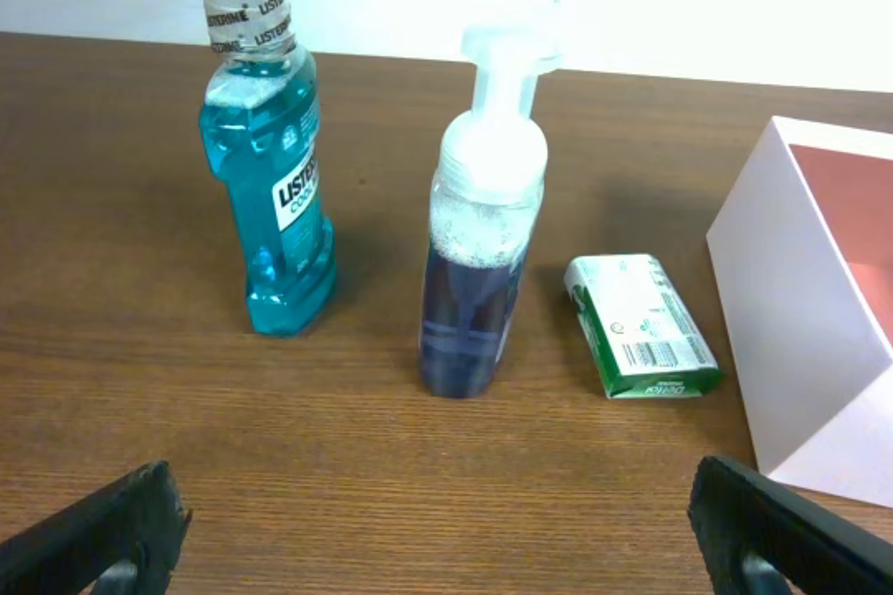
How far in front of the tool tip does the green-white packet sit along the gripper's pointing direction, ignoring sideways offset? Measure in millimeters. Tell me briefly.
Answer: About 174 millimetres, forward only.
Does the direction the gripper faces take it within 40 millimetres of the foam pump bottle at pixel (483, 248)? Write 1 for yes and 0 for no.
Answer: 1
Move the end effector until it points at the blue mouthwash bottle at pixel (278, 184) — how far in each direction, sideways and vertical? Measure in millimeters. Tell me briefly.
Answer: 71 millimetres to the left and 15 millimetres up, roughly.
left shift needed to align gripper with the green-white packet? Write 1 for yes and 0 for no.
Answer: 0
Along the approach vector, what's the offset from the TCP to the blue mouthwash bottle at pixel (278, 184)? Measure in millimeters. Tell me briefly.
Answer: 159 millimetres.
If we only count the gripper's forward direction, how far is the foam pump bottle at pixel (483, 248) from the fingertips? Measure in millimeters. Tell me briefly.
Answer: Around 120 millimetres to go.
